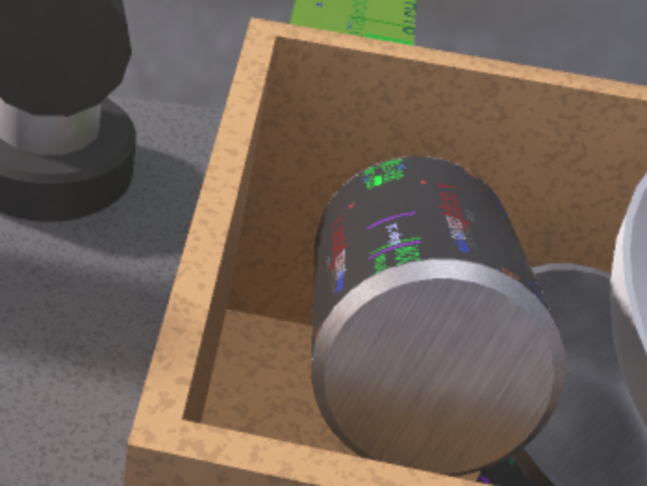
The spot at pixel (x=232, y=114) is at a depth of 42.9cm.
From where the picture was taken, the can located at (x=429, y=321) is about 31.8cm away.
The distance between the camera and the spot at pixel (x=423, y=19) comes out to 93.9cm.
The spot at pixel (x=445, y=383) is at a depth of 32.6cm.
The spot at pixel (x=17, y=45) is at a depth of 54.9cm.
